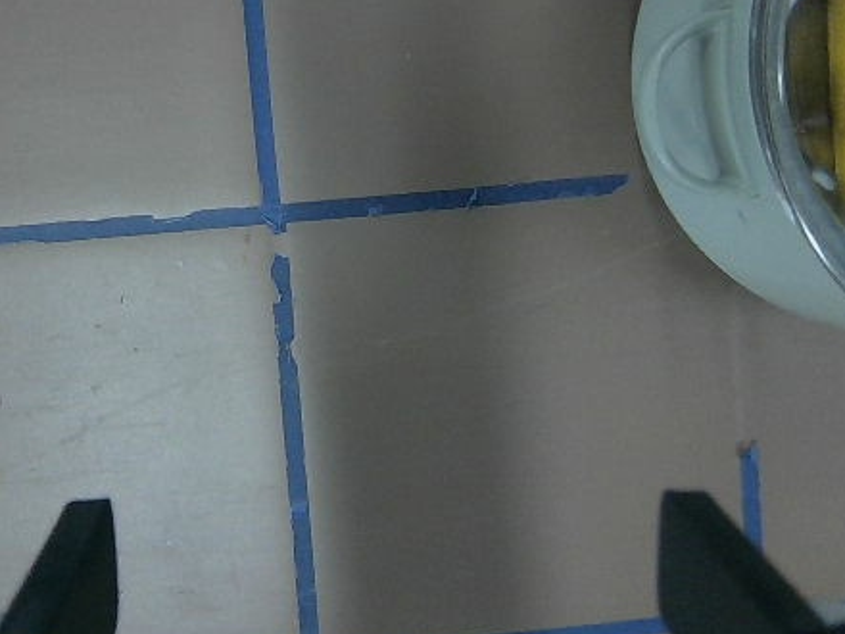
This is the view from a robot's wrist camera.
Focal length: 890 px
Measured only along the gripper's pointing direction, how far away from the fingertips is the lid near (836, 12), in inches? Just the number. 9.4
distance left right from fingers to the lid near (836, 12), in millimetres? 218 to the right
